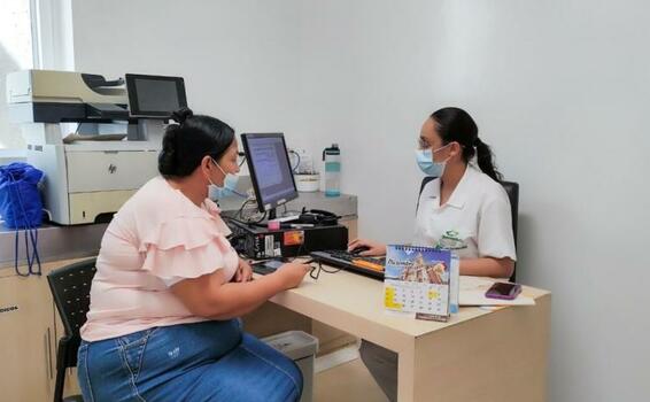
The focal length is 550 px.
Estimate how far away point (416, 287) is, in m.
1.336
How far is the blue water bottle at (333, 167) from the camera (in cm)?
310.4
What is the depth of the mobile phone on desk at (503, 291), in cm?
150.6
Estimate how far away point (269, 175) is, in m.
2.127
